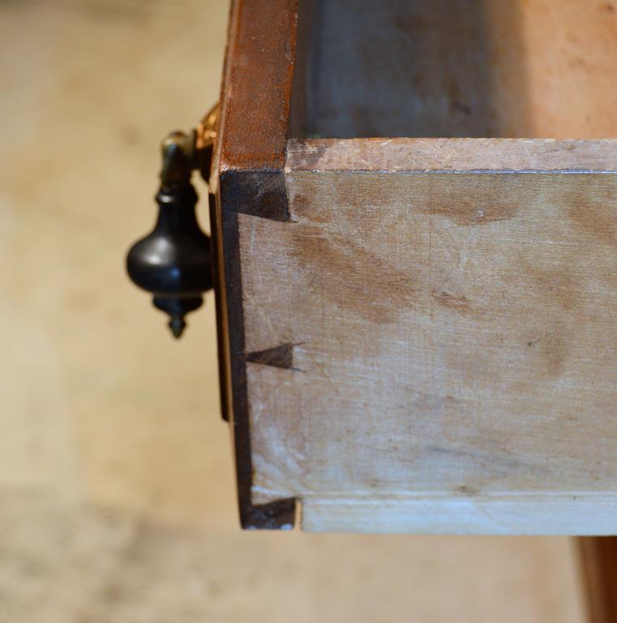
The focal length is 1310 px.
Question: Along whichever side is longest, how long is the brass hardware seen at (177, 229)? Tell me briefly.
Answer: I'd put the brass hardware seen at (177, 229) at 0.060 meters.

